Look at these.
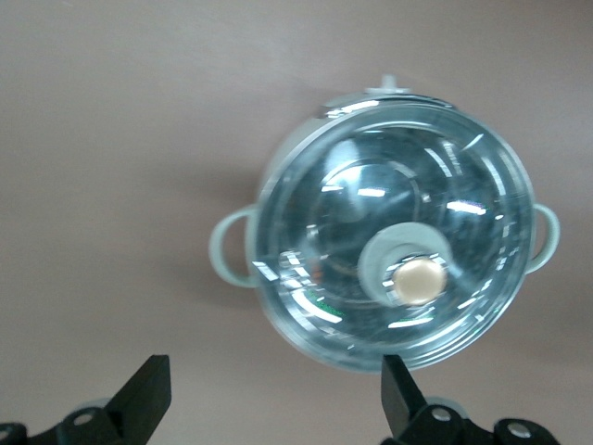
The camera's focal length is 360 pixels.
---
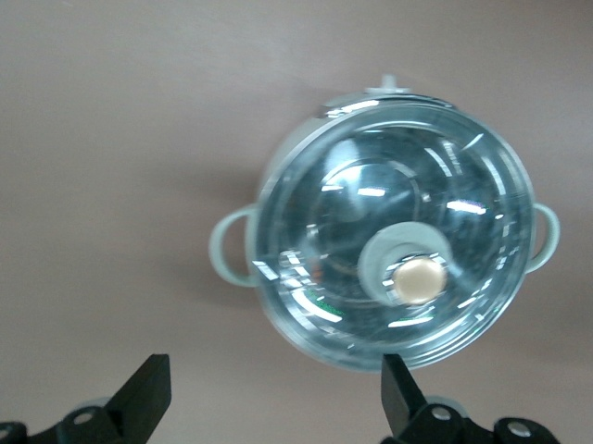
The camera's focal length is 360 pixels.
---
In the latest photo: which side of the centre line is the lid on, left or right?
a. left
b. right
b
